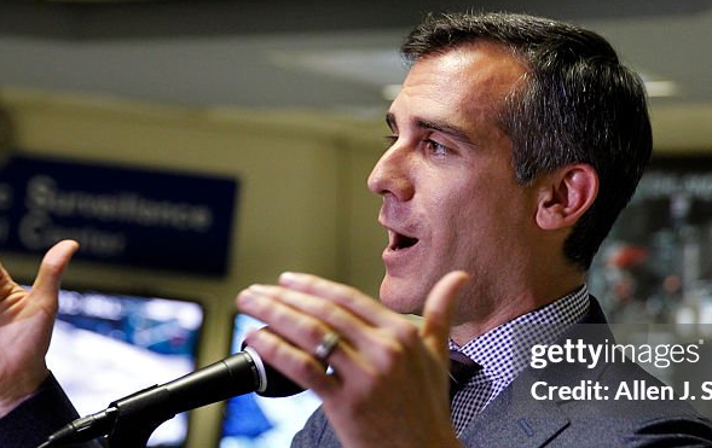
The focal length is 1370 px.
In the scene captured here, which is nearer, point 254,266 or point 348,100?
point 348,100

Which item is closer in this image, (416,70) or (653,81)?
(416,70)

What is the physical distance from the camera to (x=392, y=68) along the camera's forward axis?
4.87 meters

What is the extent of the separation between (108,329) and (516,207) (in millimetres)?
4800

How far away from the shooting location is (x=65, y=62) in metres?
5.19

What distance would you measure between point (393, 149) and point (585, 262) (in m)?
0.23

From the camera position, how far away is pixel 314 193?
22.5 feet

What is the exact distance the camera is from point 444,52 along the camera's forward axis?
4.53 ft

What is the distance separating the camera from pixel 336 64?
4878 mm

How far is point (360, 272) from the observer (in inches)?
269

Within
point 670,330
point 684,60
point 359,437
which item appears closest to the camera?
point 359,437

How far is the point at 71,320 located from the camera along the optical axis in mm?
5924

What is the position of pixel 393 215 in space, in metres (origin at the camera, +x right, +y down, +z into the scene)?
(0.04, -0.01, 1.31)

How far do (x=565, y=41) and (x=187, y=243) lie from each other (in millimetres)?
5213

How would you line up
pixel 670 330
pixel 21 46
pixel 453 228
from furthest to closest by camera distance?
pixel 670 330 > pixel 21 46 > pixel 453 228

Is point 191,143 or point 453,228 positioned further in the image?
point 191,143

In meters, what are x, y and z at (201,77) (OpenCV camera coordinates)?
(-0.59, -0.56, 5.29)

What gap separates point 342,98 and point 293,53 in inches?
34.4

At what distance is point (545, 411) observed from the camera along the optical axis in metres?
1.20

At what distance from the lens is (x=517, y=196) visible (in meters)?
1.32

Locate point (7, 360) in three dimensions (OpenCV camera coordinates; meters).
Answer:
(-0.33, 0.13, 1.30)

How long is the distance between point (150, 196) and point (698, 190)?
2536 millimetres

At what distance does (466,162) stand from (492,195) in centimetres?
4
